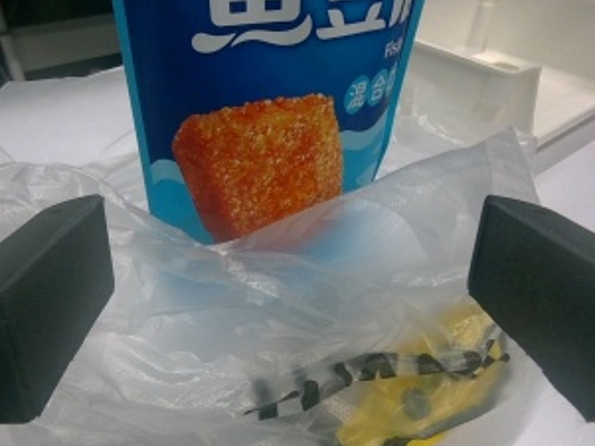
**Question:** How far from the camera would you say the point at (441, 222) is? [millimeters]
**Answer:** 172 millimeters

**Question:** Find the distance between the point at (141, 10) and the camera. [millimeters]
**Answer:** 137 millimeters

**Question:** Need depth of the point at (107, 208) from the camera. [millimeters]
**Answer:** 138 millimeters

